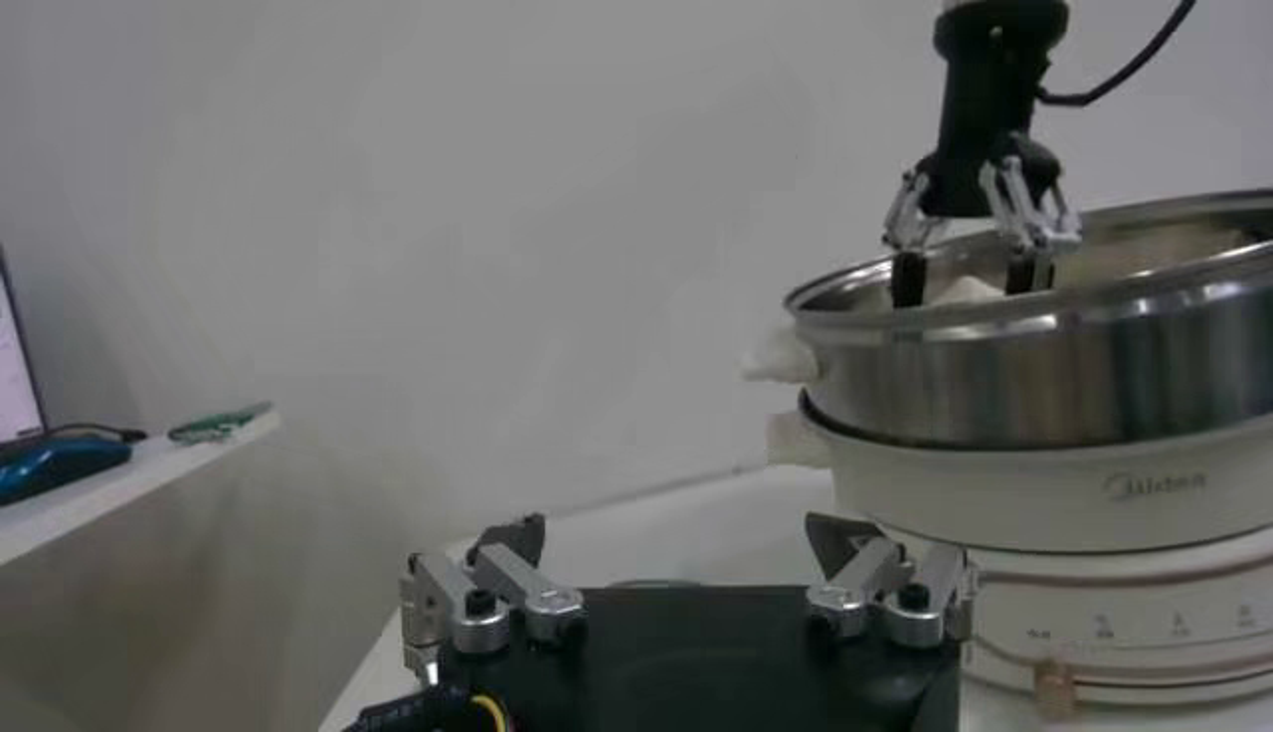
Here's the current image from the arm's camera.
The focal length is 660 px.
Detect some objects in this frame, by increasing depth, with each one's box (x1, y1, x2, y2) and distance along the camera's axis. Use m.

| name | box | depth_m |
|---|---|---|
| stainless steel steamer pot | [786, 191, 1273, 452] | 0.270 |
| white electric cooker | [750, 191, 1273, 716] | 0.288 |
| blue computer mouse | [0, 436, 133, 505] | 0.498 |
| computer monitor | [0, 251, 46, 446] | 0.680 |

